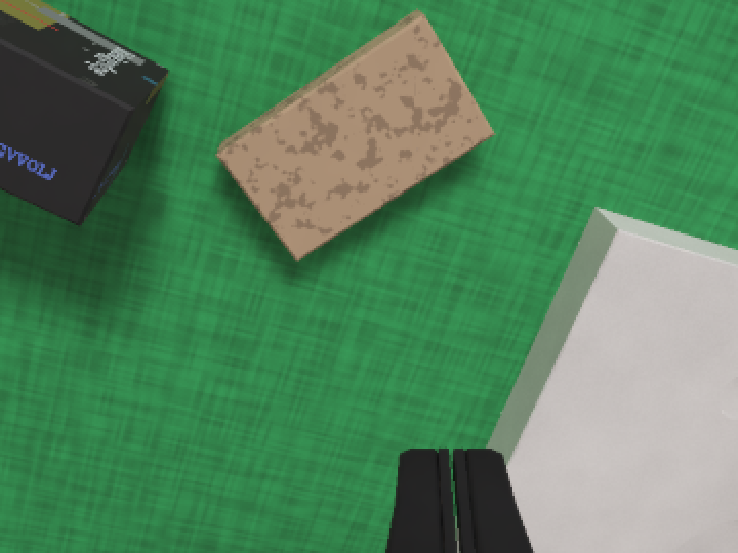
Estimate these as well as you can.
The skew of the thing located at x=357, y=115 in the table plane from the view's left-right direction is 33 deg.
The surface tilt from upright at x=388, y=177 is 90 deg.
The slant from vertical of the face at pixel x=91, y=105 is 89 deg.
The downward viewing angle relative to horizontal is 66 deg.
